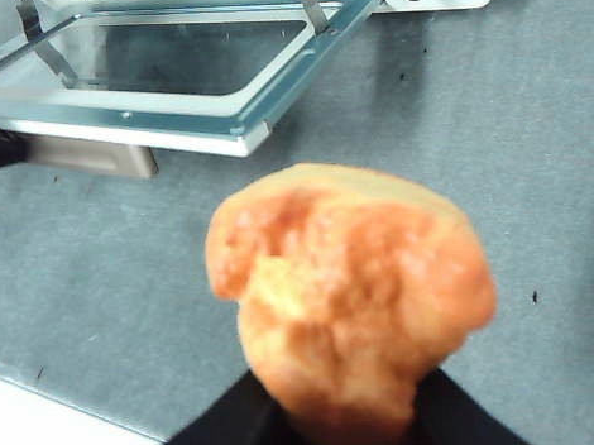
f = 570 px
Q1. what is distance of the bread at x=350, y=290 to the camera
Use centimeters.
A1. 8.3 cm

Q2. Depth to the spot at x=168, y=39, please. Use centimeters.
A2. 47.9 cm

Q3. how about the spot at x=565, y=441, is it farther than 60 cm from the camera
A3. no

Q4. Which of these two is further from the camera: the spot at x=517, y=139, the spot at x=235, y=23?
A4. the spot at x=235, y=23

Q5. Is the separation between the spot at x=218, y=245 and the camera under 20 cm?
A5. yes

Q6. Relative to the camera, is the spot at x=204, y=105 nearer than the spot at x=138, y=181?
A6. yes

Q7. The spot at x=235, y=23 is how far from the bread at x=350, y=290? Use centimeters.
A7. 40.5 cm

